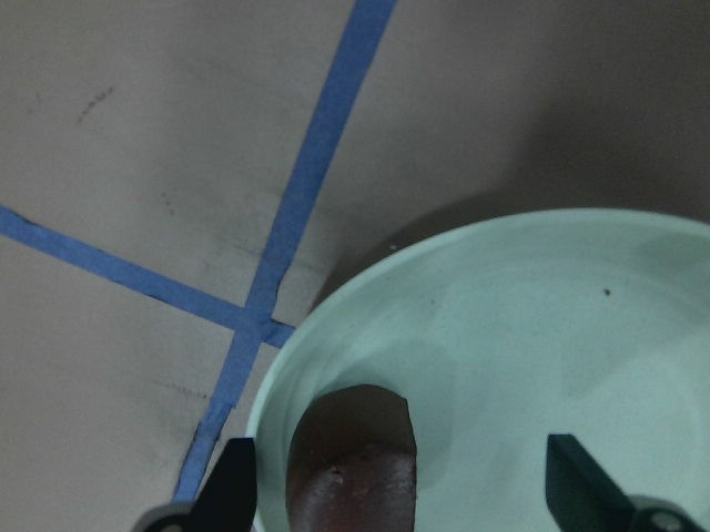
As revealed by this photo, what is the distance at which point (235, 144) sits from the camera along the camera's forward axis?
0.520 feet

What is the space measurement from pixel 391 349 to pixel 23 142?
0.455 feet

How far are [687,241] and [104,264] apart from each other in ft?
0.592

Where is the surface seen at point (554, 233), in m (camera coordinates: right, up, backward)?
(0.052, 0.009, -0.138)

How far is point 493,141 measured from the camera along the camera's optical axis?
0.149 m

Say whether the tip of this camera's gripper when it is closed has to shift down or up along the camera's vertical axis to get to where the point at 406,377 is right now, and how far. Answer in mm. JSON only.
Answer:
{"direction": "up", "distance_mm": 19}

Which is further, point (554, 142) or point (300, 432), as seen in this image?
point (300, 432)

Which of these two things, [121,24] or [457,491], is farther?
[457,491]

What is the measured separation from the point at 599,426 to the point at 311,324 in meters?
0.109

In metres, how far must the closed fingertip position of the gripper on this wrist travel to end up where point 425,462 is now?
0.037

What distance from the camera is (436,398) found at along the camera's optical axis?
0.592 ft

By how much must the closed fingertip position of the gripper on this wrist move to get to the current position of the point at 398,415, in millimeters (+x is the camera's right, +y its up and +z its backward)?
(1, 9, -8)

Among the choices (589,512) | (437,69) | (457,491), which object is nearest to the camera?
(589,512)

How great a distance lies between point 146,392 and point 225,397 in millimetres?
32

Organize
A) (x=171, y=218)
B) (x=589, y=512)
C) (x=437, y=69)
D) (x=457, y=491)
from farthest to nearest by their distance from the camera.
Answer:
1. (x=457, y=491)
2. (x=171, y=218)
3. (x=437, y=69)
4. (x=589, y=512)

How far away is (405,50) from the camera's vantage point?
14.3cm

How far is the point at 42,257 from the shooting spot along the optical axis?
182 millimetres

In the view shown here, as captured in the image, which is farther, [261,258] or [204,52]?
[261,258]

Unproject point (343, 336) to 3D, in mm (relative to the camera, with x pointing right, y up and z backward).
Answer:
(-5, -23, -169)

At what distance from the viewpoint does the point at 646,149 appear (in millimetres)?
145

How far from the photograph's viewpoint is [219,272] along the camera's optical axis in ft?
0.576

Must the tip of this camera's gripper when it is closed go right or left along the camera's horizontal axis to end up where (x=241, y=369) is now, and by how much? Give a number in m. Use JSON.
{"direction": "left", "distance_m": 0.056}

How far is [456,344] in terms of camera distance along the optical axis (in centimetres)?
17.1

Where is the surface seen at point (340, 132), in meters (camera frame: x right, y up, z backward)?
(-0.006, 0.040, -0.153)

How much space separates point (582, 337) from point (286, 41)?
12.9 cm

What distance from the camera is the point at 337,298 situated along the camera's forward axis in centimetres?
14.3
